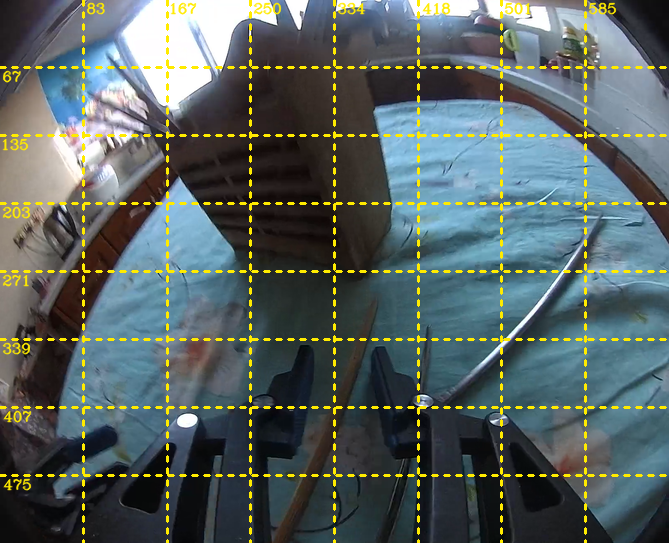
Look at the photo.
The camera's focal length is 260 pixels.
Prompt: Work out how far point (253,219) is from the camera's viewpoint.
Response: 16.8 cm

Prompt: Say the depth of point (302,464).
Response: 10.4 cm

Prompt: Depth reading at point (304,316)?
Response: 15.9 cm

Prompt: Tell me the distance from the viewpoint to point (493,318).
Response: 12.0 cm

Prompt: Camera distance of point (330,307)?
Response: 15.7 cm

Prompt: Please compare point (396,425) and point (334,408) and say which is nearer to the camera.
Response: point (396,425)

